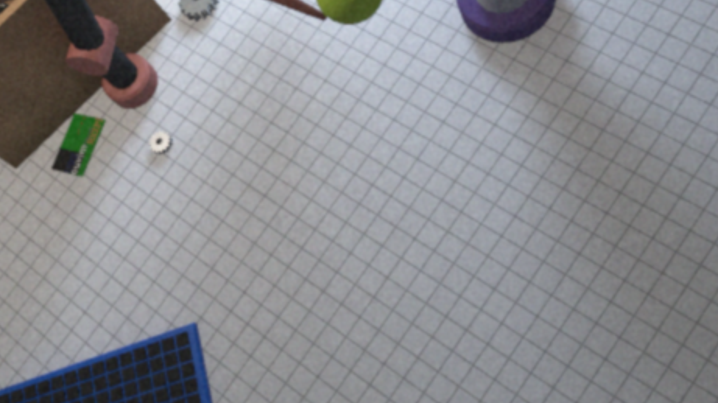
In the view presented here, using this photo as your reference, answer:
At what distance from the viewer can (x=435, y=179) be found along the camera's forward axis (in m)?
1.287

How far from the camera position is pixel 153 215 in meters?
1.376

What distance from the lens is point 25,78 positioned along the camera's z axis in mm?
1358

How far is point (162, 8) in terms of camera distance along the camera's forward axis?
1486mm

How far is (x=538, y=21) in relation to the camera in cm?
129.3

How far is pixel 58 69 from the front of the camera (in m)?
1.387

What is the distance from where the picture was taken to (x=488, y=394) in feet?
3.894

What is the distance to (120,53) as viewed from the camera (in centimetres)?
137.2
